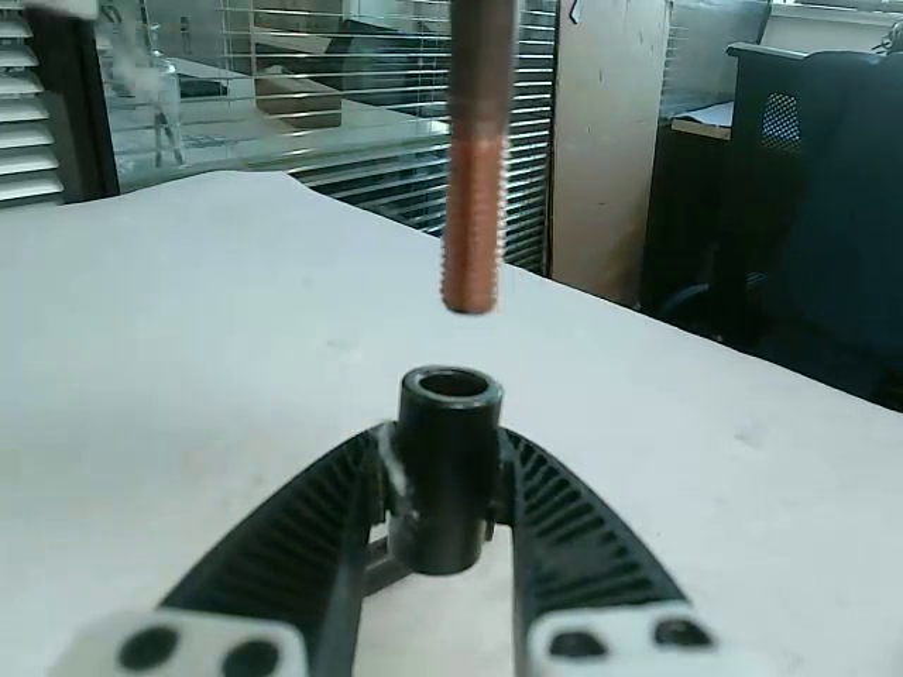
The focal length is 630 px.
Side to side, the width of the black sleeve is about 0.022m.
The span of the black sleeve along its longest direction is 0.042m.
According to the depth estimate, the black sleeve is 0.120m from the camera.
